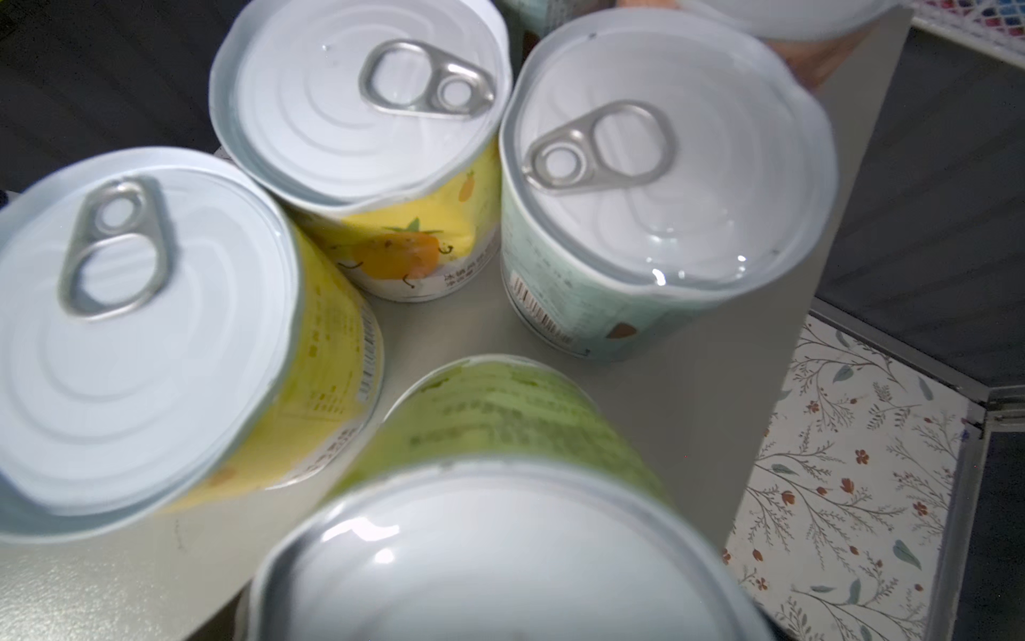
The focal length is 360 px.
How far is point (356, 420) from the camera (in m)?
0.117
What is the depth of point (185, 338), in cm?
7.4
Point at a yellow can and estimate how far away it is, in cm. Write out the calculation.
Position in the image: (194, 354)
Opposite edges: (191, 150), (191, 505)
Apparent size = 505 - 150 = 355 px
Actual size ≈ 7.4 cm
Depth = focal length · actual size / apparent size = 360 · 7.4 / 355 = 7.5 cm
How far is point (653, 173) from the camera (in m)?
0.082
